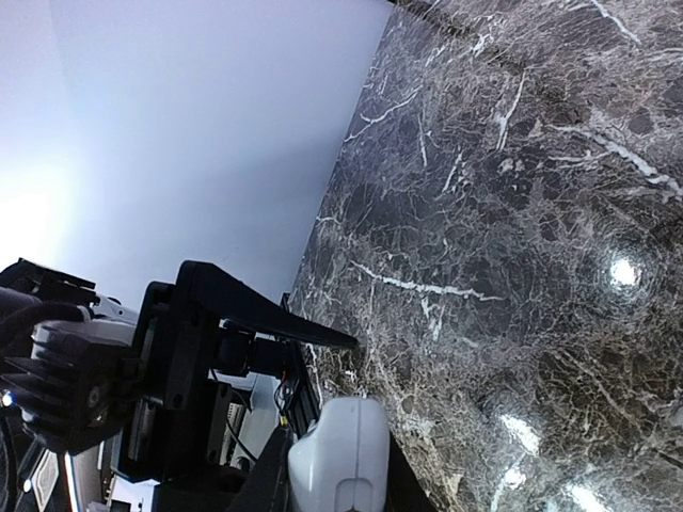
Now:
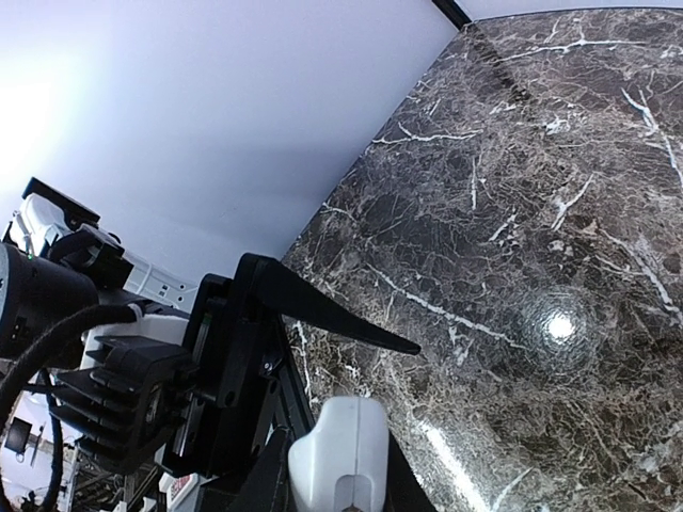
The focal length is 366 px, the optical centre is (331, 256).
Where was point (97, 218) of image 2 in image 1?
[91, 284]
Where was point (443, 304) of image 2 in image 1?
[413, 277]
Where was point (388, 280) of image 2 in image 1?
[368, 270]
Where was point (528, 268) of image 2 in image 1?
[483, 203]
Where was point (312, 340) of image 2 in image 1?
[320, 354]
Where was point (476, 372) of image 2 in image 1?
[452, 343]
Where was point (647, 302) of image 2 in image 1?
[624, 185]
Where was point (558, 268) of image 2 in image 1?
[512, 190]
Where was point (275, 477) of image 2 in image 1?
on the gripper
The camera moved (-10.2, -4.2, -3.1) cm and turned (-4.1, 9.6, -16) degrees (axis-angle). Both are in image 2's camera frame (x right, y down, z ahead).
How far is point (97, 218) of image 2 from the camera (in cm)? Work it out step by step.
Same point in image 1: (91, 284)
Lens distortion: too large to triangulate
Depth by eye ≈ 43.5 cm
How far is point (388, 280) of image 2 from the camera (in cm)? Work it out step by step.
Same point in image 1: (368, 270)
Lens distortion: small
With the camera's turn undone = (368, 270) rotated by (4.1, -9.6, 16) degrees = (306, 245)
Parallax in x = 306 - 388 = -82 px
Pixels from centre = 306 - 331 = -25 px
Depth = (focal length * move right - pixels from centre * move ahead) / parallax = (366 * (-10.2) - (-25) * (-3.1)) / (-82) = (-3733.2 - 77.5) / (-82) = -3810.7 / (-82) = 46.5 cm
